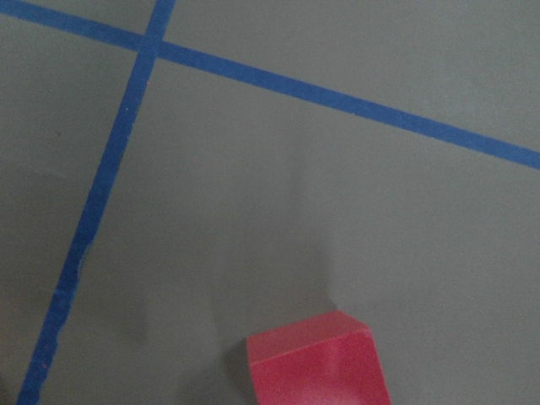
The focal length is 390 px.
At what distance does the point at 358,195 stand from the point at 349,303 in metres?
0.06

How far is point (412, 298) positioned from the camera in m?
0.21

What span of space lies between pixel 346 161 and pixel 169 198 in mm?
98

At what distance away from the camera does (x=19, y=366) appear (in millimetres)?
192

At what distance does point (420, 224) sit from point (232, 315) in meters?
0.11

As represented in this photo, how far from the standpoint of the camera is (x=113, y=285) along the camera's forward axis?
0.20m

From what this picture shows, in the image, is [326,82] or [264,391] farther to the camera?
[326,82]

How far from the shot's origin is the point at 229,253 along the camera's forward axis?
20.7cm

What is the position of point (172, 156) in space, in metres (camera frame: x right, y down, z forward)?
(-0.052, -0.026, 0.210)

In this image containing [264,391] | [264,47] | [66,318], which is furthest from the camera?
[264,47]

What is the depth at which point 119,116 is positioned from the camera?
0.21m

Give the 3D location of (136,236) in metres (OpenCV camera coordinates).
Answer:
(-0.070, 0.017, 0.204)

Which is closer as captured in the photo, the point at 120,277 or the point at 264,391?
the point at 264,391

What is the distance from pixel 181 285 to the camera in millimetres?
203

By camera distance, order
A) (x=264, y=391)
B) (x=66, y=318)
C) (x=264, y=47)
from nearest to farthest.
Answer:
1. (x=264, y=391)
2. (x=66, y=318)
3. (x=264, y=47)

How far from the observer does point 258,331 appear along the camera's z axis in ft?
0.67

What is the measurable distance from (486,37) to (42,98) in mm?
255

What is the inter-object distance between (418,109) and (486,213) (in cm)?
7.0

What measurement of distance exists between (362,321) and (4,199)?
19.7 cm

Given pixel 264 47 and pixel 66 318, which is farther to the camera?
pixel 264 47

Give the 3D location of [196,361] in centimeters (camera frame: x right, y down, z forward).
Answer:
(-3.8, 8.0, 19.9)

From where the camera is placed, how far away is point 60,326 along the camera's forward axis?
0.643 ft

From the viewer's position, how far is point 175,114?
0.21 meters
